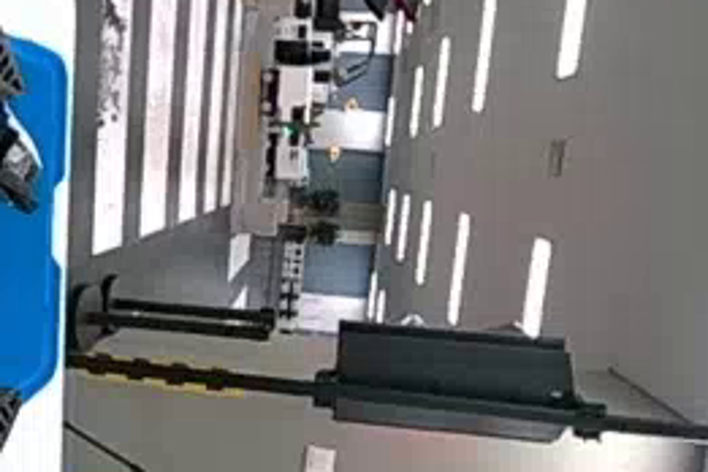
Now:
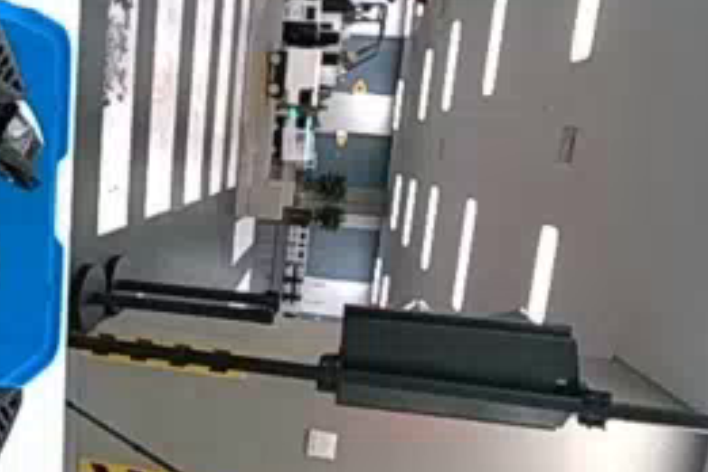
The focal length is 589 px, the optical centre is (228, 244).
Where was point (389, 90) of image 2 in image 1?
[380, 107]
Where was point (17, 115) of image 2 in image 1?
[16, 142]
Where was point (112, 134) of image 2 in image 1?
[107, 154]
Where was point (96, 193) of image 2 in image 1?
[91, 214]
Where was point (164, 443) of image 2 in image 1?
[163, 464]
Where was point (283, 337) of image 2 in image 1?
[279, 354]
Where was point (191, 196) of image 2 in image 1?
[185, 215]
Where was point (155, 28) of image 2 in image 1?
[149, 50]
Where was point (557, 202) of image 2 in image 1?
[550, 212]
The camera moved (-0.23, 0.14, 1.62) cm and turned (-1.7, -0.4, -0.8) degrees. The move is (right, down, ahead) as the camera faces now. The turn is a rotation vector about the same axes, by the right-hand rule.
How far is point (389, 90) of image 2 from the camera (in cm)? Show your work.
Same point in image 1: (380, 107)
Lens distortion: small
Without the rotation = (380, 107) rotated by (1.7, 0.4, 0.8) degrees = (388, 90)
Shift in x = 388 - 389 = -1 px, too small to triangulate
Depth ≈ 1029.3 cm
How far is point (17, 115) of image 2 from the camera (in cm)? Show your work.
Same point in image 1: (16, 142)
Lens distortion: small
Without the rotation = (16, 142) rotated by (1.7, 0.4, 0.8) degrees = (21, 121)
Shift in y = 121 - 115 = 6 px, too small to triangulate
Depth ≈ 48.1 cm
